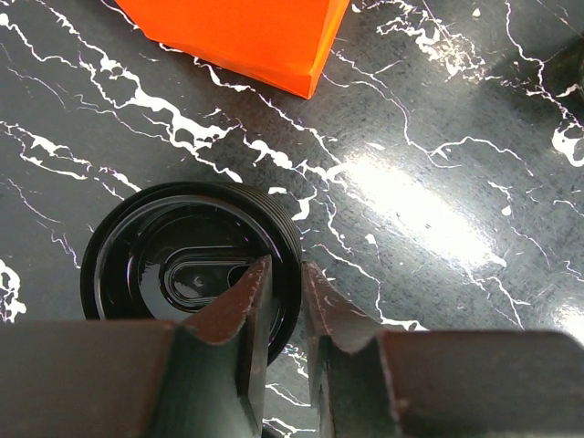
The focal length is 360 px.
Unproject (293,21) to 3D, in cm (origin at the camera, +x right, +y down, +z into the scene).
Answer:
(0.0, -7.1, 12.5)

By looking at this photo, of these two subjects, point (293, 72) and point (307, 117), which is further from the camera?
point (307, 117)

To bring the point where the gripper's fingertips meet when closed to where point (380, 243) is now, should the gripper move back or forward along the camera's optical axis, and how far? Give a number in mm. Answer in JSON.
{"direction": "forward", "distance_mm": 83}

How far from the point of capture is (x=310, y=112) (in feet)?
0.738

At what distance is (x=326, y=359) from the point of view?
0.249 ft

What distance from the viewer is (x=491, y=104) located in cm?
22.5

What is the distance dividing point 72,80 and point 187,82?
7.3cm

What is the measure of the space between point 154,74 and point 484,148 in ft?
0.708

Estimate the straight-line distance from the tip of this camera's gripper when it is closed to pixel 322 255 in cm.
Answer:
8.6

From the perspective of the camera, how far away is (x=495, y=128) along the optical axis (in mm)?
226

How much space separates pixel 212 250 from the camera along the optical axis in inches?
6.20

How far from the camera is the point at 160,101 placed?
0.224 m

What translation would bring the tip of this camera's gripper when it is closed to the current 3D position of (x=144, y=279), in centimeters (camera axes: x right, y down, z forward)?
(-6.5, 0.6, 1.0)

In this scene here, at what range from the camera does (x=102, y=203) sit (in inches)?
9.03

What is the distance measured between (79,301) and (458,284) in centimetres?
25.2

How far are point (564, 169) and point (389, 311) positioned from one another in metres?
0.146

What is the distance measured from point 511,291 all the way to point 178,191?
0.221 metres

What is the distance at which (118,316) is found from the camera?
152 millimetres

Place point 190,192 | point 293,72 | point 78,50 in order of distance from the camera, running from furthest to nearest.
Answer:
point 78,50 > point 293,72 > point 190,192

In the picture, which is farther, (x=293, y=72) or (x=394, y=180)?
(x=394, y=180)

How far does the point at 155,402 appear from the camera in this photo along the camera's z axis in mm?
34

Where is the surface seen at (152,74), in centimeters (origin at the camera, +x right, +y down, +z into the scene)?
(-8.9, -9.3, 22.3)

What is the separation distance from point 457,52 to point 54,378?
25.8 centimetres

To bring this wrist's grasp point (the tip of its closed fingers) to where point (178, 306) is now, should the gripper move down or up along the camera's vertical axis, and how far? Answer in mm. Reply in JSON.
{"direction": "down", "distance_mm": 19}

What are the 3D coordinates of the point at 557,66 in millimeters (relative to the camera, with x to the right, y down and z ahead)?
(168, -99, 223)

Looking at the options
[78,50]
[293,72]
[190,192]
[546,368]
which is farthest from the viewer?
[78,50]
